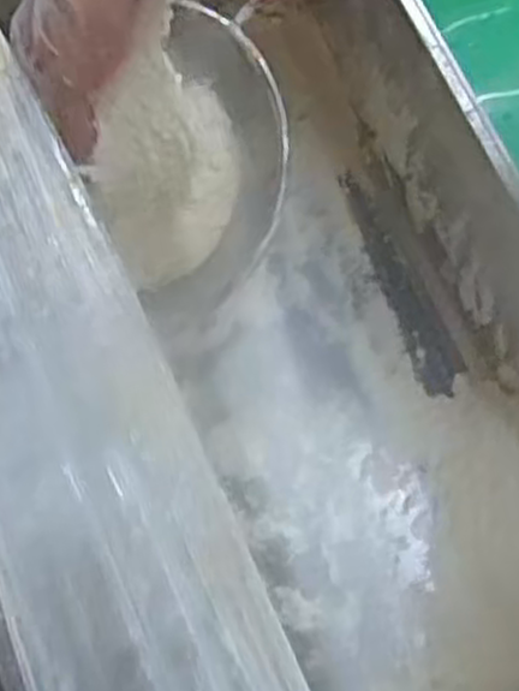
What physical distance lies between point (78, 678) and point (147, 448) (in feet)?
0.338

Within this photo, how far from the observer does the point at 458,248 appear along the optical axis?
565 millimetres

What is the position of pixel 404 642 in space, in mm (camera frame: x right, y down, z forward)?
(86, 175, 556)

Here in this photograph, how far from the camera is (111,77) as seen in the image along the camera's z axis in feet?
1.644

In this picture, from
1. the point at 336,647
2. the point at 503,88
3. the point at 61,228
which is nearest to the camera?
the point at 61,228

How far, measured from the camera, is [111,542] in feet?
1.421

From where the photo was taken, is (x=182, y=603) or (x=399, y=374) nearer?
(x=182, y=603)

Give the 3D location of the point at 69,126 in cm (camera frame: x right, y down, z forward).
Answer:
(-10.3, -11.8, 50.9)

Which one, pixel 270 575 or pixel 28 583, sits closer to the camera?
pixel 28 583

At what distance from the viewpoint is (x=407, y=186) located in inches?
23.56

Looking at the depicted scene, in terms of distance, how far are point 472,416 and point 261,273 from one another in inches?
6.53

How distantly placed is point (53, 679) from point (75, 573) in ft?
0.148

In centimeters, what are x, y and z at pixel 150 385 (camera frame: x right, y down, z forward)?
(-5.1, 1.8, 44.7)

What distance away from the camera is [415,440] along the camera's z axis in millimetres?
593

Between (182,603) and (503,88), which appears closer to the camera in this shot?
(182,603)

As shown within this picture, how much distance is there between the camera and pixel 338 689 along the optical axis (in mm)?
549

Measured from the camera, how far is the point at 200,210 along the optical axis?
604 millimetres

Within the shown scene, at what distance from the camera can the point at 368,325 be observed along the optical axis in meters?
0.613

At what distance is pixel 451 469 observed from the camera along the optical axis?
1.919ft

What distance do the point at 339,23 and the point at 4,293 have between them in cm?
31.5

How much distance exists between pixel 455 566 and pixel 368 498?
0.067 meters

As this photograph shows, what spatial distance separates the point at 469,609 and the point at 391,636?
49 mm

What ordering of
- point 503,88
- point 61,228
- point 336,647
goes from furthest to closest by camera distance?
1. point 503,88
2. point 336,647
3. point 61,228
